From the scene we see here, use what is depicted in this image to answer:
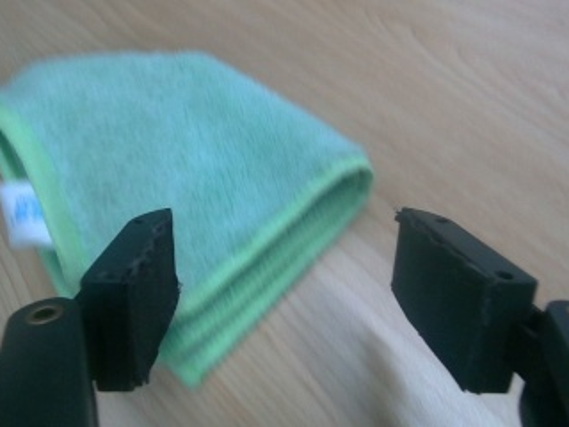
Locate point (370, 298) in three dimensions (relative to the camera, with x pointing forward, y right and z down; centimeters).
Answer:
(14.5, 3.1, 3.1)

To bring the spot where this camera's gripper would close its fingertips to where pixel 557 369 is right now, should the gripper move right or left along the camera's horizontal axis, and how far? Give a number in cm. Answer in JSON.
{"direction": "right", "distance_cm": 4.1}

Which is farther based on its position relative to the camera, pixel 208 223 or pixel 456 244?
pixel 208 223

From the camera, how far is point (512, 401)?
0.400 feet

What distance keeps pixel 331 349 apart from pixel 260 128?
9.7cm

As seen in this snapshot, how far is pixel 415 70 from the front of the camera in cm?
21.2

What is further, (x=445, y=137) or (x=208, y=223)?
(x=445, y=137)

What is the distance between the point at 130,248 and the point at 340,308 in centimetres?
8.9

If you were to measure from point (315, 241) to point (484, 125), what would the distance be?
100mm

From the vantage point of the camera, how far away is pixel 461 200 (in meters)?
0.165

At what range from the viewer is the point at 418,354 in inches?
5.24

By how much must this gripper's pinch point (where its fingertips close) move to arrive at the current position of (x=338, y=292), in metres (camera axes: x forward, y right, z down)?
(0.035, 0.021, 0.023)

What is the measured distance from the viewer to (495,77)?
0.202 m

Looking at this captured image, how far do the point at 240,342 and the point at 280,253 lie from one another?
3.6cm

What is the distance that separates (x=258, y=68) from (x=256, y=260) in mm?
134

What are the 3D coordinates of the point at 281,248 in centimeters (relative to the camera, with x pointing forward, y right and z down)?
(14.8, -0.1, 1.3)

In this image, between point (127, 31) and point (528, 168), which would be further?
point (127, 31)

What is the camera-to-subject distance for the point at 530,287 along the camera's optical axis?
0.070 metres

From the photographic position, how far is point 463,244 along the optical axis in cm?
8.2

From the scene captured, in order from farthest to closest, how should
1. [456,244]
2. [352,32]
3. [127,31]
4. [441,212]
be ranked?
[127,31]
[352,32]
[441,212]
[456,244]

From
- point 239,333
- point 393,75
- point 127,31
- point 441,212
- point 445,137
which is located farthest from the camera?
point 127,31

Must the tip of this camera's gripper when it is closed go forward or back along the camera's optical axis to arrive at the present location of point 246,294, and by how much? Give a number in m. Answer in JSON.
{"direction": "forward", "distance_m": 0.029}

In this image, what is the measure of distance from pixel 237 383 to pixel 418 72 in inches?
6.98

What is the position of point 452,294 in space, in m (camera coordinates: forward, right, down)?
(0.080, 0.033, 0.016)

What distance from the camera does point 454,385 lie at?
0.127 m

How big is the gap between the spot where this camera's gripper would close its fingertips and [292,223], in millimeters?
34

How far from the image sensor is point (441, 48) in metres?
0.219
